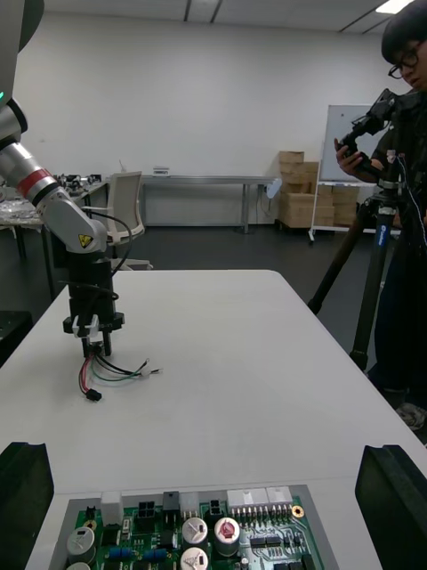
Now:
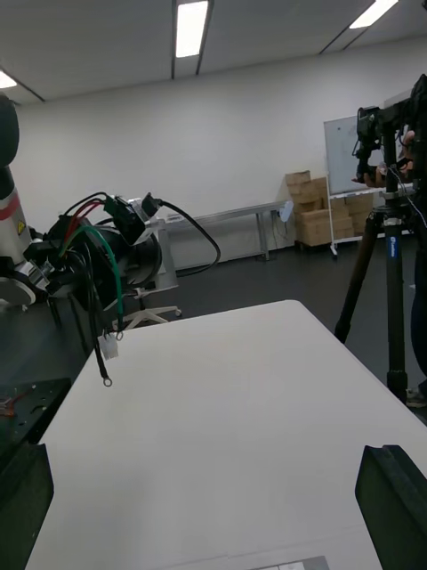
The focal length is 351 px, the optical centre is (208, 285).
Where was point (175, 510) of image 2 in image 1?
[145, 441]
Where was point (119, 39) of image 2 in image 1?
out of view
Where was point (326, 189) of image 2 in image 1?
[317, 174]
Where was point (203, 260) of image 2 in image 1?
[182, 221]
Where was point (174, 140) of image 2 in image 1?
[175, 89]
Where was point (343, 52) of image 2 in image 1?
[363, 36]
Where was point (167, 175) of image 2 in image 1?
[161, 126]
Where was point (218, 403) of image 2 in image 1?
[193, 352]
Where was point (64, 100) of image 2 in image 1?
[62, 15]
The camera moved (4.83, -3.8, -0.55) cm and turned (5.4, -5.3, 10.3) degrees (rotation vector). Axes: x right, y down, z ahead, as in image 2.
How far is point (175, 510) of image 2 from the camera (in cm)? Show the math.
Same point in image 1: (145, 441)
Lens distortion: small
Corrected for the turn = (145, 441) rotated by (-5.4, 5.3, -10.3) degrees = (209, 487)
Parallax in x = 209 - 175 = 34 px
Pixels from centre = 209 - 208 = 1 px
Depth = (focal length · move right - pixels from centre · move ahead) / parallax = (351 · 4.83 - 1 · (-0.55)) / 34 = (1695.33 - (-0.55)) / 34 = 1695.88 / 34 = 49.9 cm
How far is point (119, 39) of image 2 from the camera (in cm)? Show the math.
Same point in image 1: out of view, so can't triangulate
Depth by eye ≈ 342.1 cm
